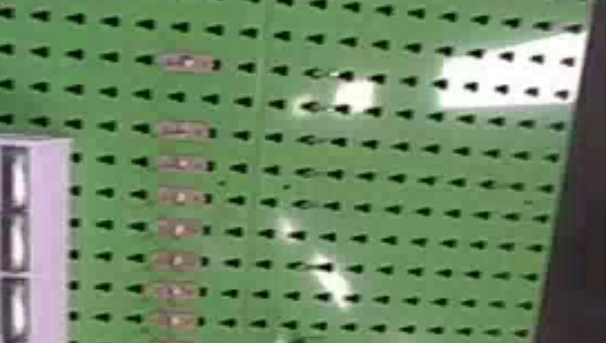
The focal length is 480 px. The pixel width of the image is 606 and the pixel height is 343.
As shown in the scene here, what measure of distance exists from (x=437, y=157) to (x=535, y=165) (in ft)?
0.537

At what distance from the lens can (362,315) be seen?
791mm

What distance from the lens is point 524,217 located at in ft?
2.715

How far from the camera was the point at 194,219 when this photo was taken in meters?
0.721

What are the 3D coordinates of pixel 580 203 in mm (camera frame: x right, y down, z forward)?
(487, 60, 922)

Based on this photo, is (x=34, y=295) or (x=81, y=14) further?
(x=81, y=14)

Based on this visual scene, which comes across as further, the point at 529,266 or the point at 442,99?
the point at 529,266

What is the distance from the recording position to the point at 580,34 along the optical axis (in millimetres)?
813

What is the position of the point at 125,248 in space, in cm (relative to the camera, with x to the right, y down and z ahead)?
(-27.2, 11.7, 70.4)

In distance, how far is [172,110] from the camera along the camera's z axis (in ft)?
2.296

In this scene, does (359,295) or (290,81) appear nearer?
(290,81)

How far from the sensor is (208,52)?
0.703 meters

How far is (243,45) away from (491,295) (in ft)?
1.866

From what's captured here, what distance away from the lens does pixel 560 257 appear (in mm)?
927

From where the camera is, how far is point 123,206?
0.698 m

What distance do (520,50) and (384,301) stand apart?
0.444 meters

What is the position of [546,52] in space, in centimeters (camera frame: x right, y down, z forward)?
(36.9, -18.1, 80.5)

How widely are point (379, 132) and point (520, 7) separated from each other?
28.0 centimetres

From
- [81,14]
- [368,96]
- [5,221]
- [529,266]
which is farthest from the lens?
[529,266]

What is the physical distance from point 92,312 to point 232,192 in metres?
0.291

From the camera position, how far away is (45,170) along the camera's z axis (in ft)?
1.895

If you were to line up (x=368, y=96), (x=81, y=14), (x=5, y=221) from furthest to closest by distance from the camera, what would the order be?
(x=368, y=96), (x=81, y=14), (x=5, y=221)

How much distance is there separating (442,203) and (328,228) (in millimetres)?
186
